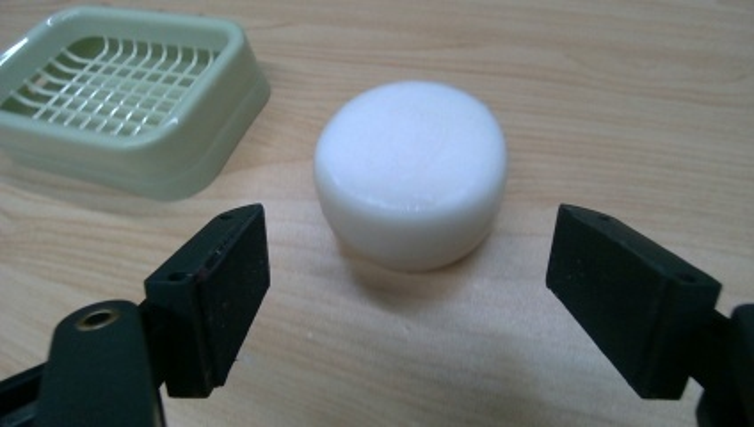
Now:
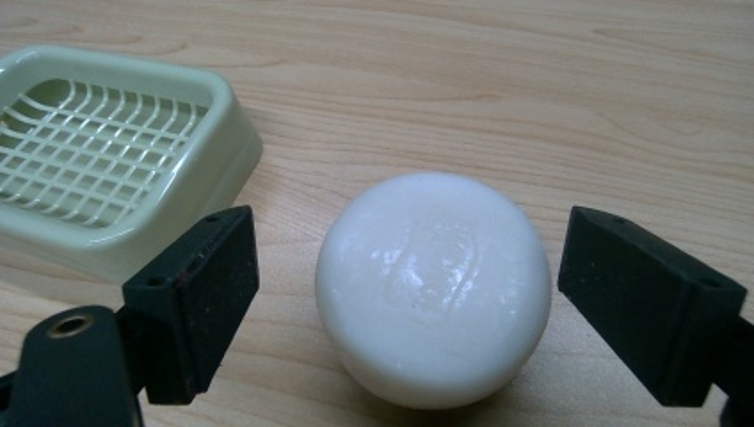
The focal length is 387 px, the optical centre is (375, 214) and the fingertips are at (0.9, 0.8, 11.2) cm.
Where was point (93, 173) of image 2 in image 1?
[125, 107]
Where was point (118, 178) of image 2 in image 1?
[146, 110]
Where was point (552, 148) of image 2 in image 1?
[523, 82]
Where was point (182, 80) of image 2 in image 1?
[201, 29]
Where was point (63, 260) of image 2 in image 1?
[100, 173]
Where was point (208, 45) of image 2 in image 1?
[223, 13]
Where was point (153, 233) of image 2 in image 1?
[178, 142]
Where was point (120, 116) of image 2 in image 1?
[147, 64]
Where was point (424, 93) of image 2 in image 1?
[413, 44]
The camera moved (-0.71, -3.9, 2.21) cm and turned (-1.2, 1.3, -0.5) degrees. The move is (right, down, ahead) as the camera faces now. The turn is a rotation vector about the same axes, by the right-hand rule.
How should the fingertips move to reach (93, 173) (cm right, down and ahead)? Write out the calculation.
Same point in image 1: (125, 107)
Lens distortion: small
With the camera's turn undone = (125, 107) rotated by (1.2, -1.3, 0.5) degrees = (112, 94)
Parallax in y = 94 - 173 = -79 px
Pixels from centre = 94 - 214 = -120 px
Depth = (focal length * move down - pixels from centre * move ahead) / parallax = (387 * (-3.9) - (-120) * 2.21) / (-79) = (-1509.3 - (-265.2)) / (-79) = -1244.1 / (-79) = 15.7 cm
Right of the camera ≈ -11.6 cm
Down from the camera ≈ -1.7 cm
Offset = (right, down, depth) - fingertips = (-11.6, -1.7, 15.7) - (0.9, 0.8, 11.2) = (-12.5, -2.5, 4.5) cm
Between the fingers? no
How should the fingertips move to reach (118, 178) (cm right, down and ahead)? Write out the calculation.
Same point in image 1: (146, 110)
Lens distortion: small
With the camera's turn undone = (146, 110) rotated by (1.2, -1.3, 0.5) degrees = (134, 98)
Parallax in y = 98 - 178 = -80 px
Pixels from centre = 98 - 214 = -116 px
Depth = (focal length * move down - pixels from centre * move ahead) / parallax = (387 * (-3.9) - (-116) * 2.21) / (-80) = (-1509.3 - (-256.36)) / (-80) = -1252.94 / (-80) = 15.7 cm
Right of the camera = (x - centre x) * depth / focal length = (118 - 375) * 15.7 / 387 = -10.4 cm
Down from the camera = (y - centre y) * depth / focal length = (178 - 214) * 15.7 / 387 = -1.5 cm
Offset = (right, down, depth) - fingertips = (-10.4, -1.5, 15.7) - (0.9, 0.8, 11.2) = (-11.3, -2.3, 4.5) cm
Between the fingers? no
